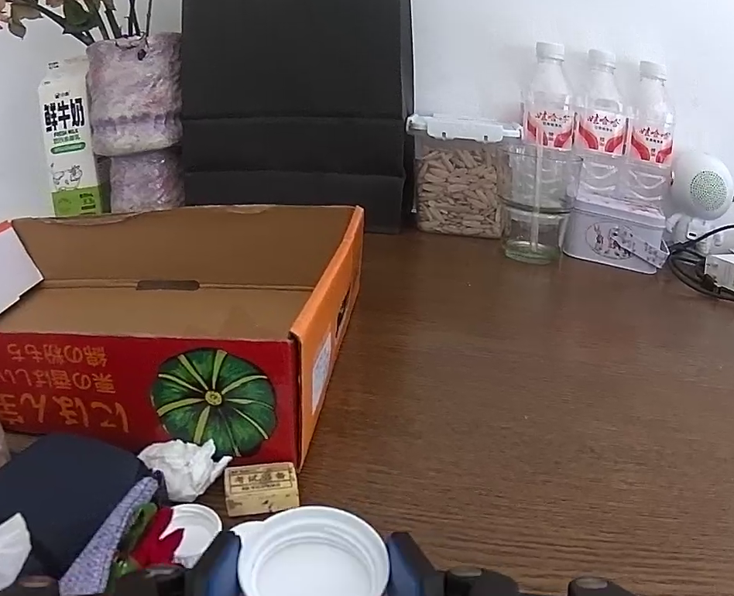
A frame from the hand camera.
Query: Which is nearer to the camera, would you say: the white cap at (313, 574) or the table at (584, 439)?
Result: The white cap
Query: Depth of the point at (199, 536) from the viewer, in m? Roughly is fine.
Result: ~0.21 meters
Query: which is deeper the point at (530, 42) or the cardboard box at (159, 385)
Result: The point at (530, 42)
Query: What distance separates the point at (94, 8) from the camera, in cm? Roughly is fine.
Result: ~59 centimeters
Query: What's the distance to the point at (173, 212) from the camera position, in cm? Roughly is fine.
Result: ~45 centimeters
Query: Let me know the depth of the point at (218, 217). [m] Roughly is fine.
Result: ~0.45 meters
